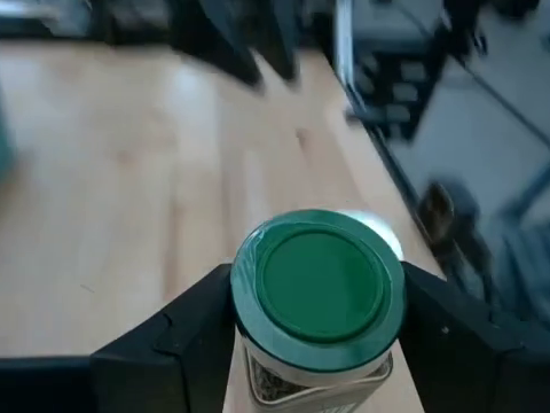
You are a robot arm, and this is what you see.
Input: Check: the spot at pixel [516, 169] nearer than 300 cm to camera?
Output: yes
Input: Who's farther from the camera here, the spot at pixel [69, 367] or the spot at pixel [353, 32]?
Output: spot at pixel [353, 32]
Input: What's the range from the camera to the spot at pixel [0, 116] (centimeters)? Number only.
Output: 34.8
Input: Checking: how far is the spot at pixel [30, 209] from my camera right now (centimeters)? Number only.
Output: 33.1
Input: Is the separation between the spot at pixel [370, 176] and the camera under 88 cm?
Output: yes
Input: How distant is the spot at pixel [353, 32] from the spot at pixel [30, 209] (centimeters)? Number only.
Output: 59.2
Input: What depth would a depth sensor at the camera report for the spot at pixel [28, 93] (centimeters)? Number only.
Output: 47.2
